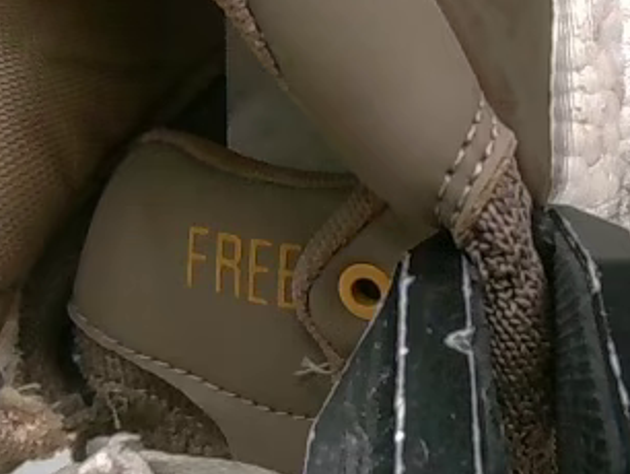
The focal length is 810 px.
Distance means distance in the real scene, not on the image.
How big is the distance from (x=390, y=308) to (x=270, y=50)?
0.031 metres

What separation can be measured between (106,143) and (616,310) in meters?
0.093

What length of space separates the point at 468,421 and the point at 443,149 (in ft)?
0.098

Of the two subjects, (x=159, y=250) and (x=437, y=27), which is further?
(x=159, y=250)

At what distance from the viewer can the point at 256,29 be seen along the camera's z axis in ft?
0.281

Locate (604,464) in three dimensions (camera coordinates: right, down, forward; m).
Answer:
(0.023, 0.018, 0.063)

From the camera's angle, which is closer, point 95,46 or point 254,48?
point 254,48

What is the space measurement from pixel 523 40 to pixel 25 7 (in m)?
0.075

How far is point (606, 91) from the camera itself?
3.84 inches

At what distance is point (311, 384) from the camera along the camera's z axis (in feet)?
0.384

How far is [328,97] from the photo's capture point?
0.281 feet

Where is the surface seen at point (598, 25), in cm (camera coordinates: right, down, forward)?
(3.6, -2.7, 9.6)

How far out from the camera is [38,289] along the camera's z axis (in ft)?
0.460

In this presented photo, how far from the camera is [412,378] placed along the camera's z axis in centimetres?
6.9

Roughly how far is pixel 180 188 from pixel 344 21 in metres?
0.052

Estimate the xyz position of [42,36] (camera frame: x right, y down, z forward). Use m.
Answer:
(-0.041, -0.031, 0.127)

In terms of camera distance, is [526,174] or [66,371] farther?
[66,371]

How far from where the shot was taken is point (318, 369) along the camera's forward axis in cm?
11.6

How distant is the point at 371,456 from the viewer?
0.215ft

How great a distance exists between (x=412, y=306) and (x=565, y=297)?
0.053ft

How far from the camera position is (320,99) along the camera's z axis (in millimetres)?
86
